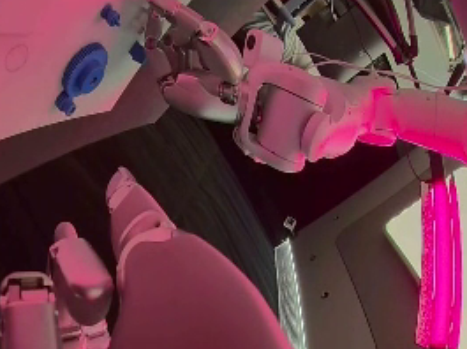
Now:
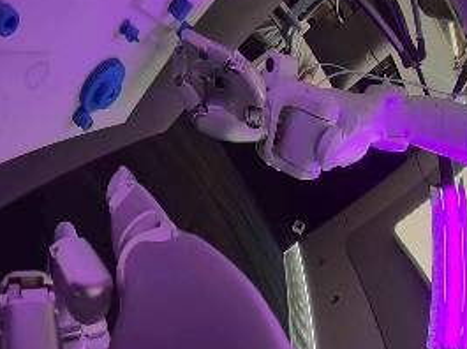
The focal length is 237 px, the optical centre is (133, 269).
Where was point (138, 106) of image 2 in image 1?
[124, 94]
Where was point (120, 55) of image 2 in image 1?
[102, 40]
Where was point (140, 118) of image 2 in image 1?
[126, 107]
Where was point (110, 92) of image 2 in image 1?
[92, 77]
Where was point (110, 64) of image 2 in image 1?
[92, 48]
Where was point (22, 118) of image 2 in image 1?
[3, 101]
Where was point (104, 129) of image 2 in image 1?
[89, 116]
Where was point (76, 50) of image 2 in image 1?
[56, 34]
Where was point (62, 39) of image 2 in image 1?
[40, 22]
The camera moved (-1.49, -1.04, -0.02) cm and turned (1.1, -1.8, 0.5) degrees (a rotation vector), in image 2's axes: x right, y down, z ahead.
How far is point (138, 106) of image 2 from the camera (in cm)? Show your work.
Same point in image 1: (124, 94)
Lens distortion: too large to triangulate
Depth ≈ 40.7 cm
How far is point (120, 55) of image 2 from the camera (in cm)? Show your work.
Same point in image 1: (102, 40)
Lens distortion: too large to triangulate
Depth ≈ 22.9 cm
